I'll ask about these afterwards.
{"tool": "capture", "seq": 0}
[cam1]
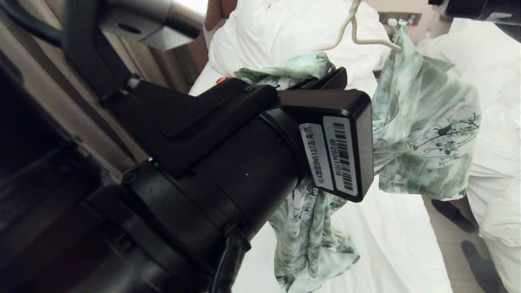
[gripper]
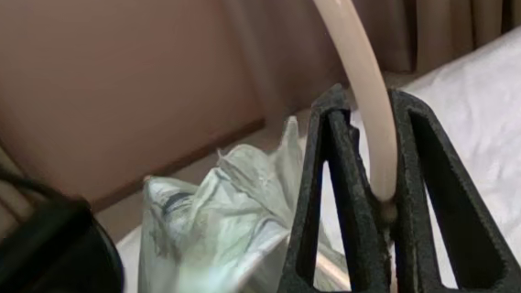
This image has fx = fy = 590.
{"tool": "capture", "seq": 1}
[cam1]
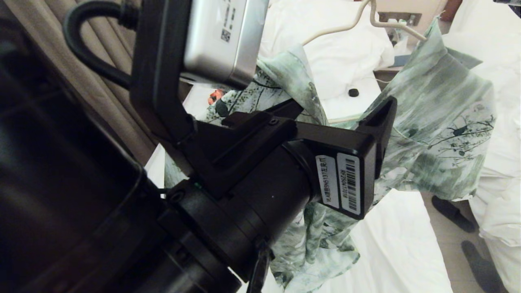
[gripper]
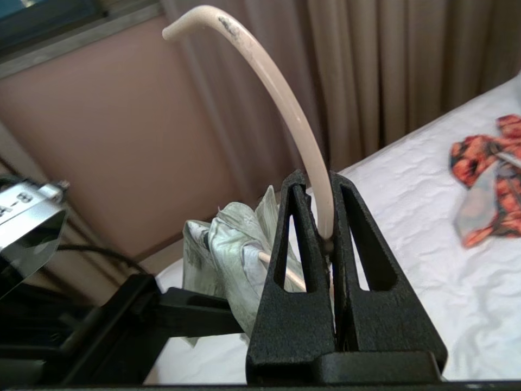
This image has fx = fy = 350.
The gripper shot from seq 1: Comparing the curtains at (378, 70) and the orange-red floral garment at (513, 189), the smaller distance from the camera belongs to the orange-red floral garment.
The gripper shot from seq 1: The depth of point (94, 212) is 1.76 metres.
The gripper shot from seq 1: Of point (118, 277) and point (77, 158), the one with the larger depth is point (118, 277).
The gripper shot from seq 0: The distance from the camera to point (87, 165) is 1.95 metres.
